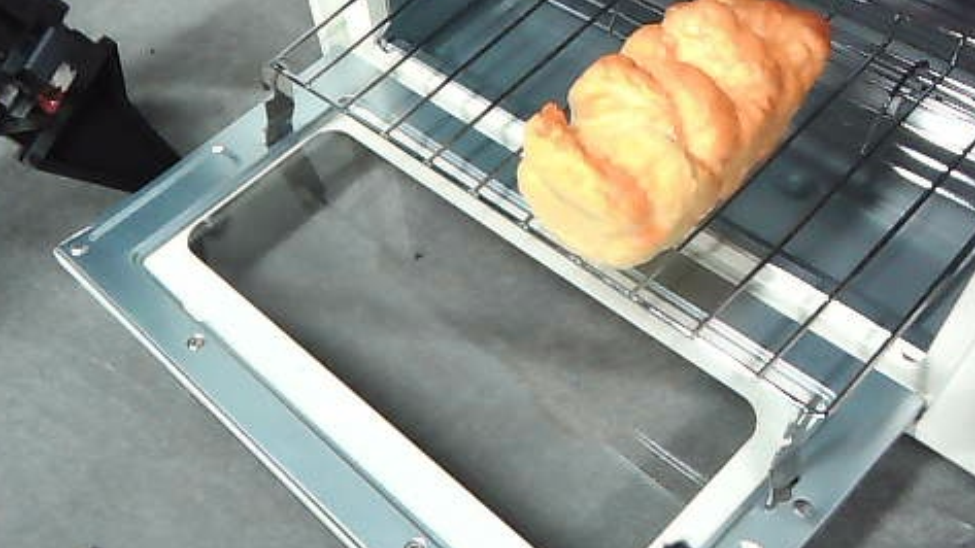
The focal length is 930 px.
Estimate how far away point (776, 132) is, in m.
0.294
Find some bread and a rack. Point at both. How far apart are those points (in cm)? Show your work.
Bread: at (679, 114), depth ≈ 27.7 cm
Rack: at (819, 279), depth ≈ 33.6 cm
Gap across the image ≈ 8.2 cm
Depth gap = 33.6 − 27.7 = 5.9 cm
Straight-line distance = √(gap across the image² + depth gap²) = √(8.2² + 5.9²) = 10.1 cm
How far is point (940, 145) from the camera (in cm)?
36.9
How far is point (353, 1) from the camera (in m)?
0.404
